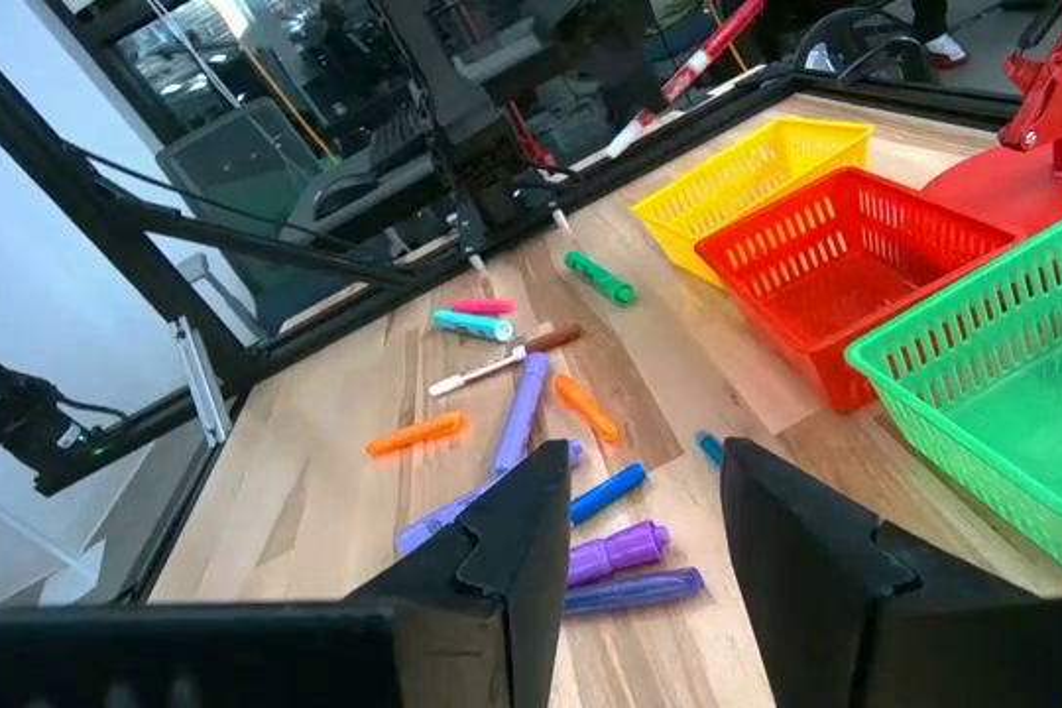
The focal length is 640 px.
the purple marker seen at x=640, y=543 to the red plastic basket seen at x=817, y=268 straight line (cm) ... 23
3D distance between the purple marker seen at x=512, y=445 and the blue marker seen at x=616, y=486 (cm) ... 9
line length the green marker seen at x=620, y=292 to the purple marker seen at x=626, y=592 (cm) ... 28
